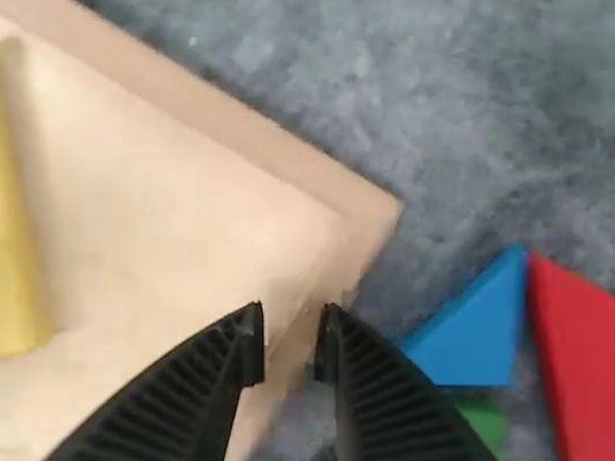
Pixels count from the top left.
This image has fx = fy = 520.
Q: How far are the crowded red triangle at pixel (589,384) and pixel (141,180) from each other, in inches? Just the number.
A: 4.7
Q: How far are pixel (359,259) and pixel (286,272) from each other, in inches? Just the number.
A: 0.7
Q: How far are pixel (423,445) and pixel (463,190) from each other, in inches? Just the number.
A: 2.4
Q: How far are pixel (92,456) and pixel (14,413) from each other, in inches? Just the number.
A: 2.8
